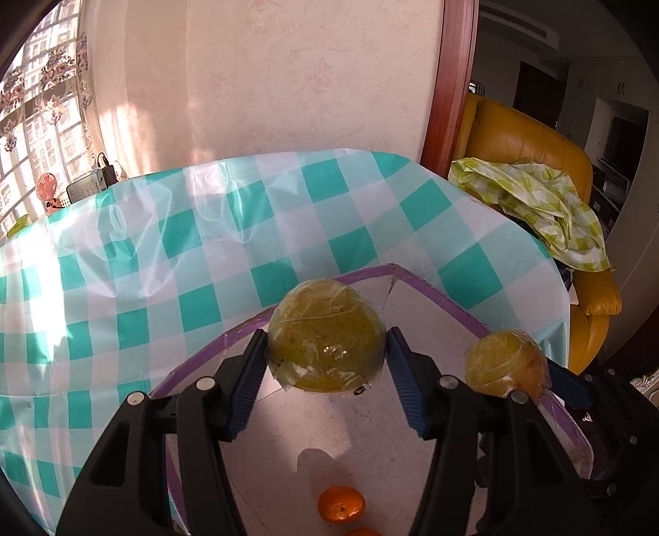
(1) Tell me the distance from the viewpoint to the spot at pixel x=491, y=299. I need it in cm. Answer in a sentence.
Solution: The range from the camera to the spot at pixel x=491, y=299 is 21.5 cm.
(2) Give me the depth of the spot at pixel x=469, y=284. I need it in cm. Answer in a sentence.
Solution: The estimated depth of the spot at pixel x=469, y=284 from the camera is 23.4 cm.
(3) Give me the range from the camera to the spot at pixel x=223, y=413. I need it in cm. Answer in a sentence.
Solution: The image puts the spot at pixel x=223, y=413 at a depth of 6.5 cm.
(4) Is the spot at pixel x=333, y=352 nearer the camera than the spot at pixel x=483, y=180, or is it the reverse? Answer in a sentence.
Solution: Between the spot at pixel x=333, y=352 and the spot at pixel x=483, y=180, the one that comes first in depth is the spot at pixel x=333, y=352.
